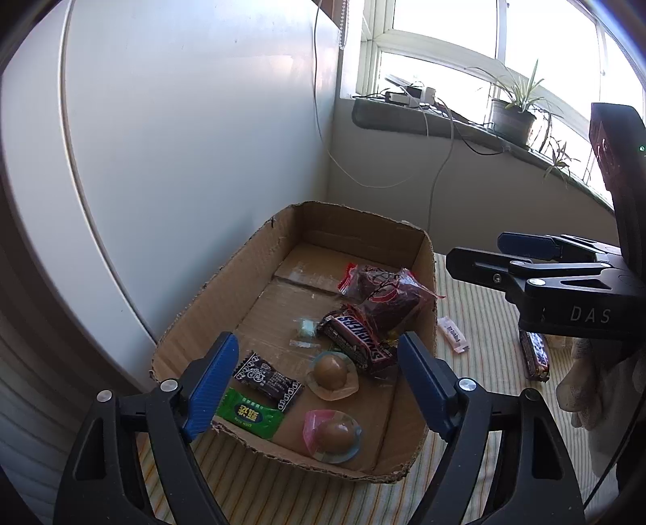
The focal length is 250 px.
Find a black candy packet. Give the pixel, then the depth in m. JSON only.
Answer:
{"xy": [268, 380], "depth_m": 0.171}

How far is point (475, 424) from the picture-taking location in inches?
1.96

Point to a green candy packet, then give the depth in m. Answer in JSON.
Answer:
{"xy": [249, 412], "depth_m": 0.154}

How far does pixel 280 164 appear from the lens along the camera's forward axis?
1.138 ft

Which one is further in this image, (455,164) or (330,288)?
(455,164)

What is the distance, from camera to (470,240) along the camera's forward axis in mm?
633

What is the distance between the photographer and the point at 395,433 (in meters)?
0.14

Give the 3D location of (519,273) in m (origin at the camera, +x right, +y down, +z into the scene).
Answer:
(0.090, 0.002, 0.084)

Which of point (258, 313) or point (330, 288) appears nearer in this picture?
point (258, 313)

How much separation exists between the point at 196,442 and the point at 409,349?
0.545 feet

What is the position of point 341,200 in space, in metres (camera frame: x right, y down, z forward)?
(0.068, -0.195, 0.701)

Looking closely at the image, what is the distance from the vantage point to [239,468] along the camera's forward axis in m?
0.13

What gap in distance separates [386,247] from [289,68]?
288mm

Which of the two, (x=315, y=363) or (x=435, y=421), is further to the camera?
(x=315, y=363)

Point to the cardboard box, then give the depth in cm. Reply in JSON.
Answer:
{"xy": [194, 318], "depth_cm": 16.6}

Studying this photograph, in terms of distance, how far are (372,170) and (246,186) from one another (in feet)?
1.47

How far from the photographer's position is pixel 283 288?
0.876ft

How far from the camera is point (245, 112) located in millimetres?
218

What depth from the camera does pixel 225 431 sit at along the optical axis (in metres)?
0.10

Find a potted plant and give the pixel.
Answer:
[513,117]

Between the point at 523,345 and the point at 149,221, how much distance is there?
39.0 centimetres
